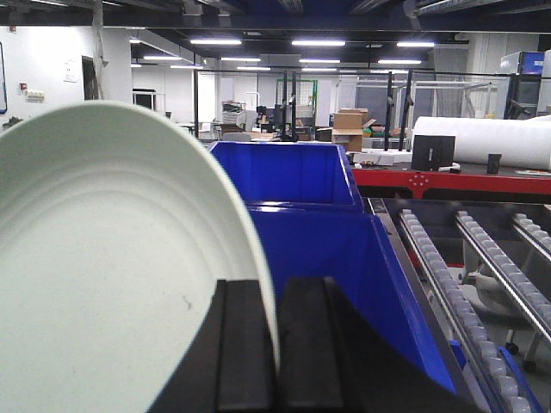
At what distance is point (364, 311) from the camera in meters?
0.634

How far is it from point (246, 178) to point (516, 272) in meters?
0.664

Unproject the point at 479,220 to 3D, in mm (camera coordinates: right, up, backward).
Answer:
(554, -78, -1171)

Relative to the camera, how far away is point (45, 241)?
0.199 meters

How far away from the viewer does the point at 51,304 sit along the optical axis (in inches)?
7.67

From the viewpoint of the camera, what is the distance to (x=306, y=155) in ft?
3.754

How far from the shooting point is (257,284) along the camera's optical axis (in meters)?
0.111

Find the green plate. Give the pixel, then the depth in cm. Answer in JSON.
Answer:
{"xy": [111, 274], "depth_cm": 18.8}

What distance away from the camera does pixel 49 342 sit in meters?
0.191

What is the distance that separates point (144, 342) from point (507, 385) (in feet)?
1.879

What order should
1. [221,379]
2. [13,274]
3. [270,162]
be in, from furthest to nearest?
[270,162]
[13,274]
[221,379]

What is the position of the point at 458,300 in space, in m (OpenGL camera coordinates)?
(0.322, -0.192, -0.759)

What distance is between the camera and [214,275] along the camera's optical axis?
6.58 inches

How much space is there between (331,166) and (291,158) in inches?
4.37

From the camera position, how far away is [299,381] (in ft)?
0.253

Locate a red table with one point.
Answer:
[448, 181]

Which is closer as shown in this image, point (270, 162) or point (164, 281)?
point (164, 281)

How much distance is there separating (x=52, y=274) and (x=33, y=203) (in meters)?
0.035

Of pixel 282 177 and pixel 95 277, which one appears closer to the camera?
pixel 95 277
